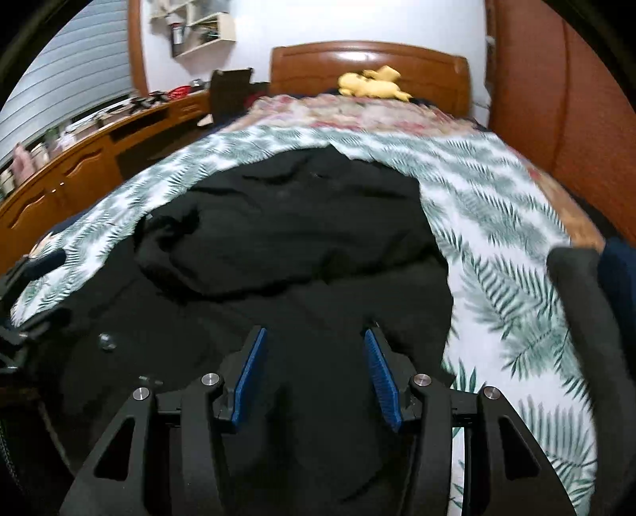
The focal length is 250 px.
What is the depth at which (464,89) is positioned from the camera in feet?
3.790

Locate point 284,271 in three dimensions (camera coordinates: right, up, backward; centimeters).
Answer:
(-3.3, -0.1, -22.4)

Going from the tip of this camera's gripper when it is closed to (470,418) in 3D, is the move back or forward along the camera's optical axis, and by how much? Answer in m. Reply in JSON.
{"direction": "back", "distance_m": 0.068}

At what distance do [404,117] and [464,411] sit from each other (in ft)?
4.427

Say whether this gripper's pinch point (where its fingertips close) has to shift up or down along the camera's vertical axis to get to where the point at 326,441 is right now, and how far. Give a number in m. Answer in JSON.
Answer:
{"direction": "down", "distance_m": 0.069}

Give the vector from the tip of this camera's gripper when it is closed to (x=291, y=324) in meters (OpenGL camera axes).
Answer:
(-0.025, -0.007, -0.065)

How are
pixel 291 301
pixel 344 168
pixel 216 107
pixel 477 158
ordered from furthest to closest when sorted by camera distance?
pixel 216 107, pixel 477 158, pixel 344 168, pixel 291 301

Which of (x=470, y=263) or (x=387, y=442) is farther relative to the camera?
(x=470, y=263)

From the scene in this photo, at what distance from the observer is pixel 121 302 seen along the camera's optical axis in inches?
8.34

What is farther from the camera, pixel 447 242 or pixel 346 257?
pixel 447 242

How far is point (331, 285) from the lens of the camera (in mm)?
221

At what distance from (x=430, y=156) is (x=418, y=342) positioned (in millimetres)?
533

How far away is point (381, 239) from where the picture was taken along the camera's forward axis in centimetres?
23.9

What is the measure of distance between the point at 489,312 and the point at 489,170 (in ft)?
1.500

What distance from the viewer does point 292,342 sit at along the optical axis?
0.597 ft

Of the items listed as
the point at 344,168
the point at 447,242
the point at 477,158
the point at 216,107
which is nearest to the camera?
the point at 447,242

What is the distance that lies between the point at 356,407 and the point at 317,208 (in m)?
0.233

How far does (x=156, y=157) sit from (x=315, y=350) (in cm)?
148.4

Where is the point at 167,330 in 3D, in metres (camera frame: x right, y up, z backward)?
(-0.139, -0.054, -0.189)

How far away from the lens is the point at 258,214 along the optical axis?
1.047 ft

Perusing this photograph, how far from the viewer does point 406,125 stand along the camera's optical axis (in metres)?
0.887

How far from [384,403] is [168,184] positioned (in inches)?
23.48

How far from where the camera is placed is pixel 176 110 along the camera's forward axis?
1.152 m

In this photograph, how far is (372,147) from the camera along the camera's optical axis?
58.2cm

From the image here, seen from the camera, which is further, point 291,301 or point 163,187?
point 163,187

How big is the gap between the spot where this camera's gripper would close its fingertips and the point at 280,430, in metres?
0.070

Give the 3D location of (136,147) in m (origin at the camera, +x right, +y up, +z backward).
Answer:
(-1.071, 0.714, -1.001)
